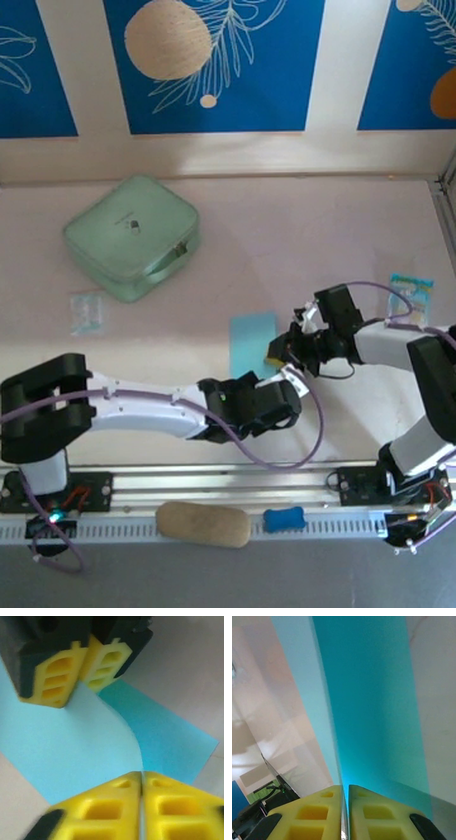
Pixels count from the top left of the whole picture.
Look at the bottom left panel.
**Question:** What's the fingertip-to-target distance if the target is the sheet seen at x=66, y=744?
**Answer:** 8.5 cm

